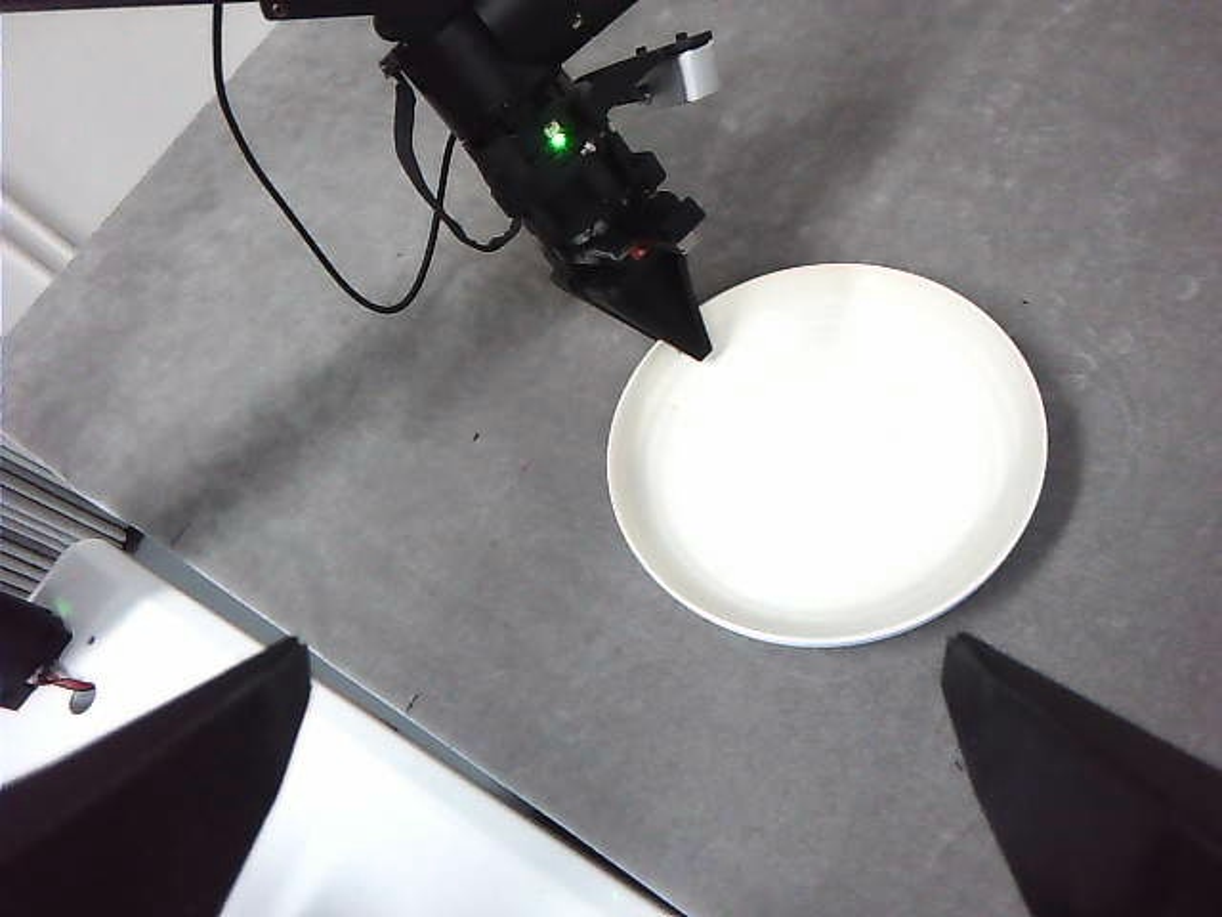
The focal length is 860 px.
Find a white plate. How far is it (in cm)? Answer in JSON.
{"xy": [821, 482], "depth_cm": 43.1}
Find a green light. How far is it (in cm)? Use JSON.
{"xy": [558, 138], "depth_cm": 39.6}
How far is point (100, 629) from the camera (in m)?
0.547
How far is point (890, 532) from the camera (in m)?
0.408
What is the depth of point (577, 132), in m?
0.399
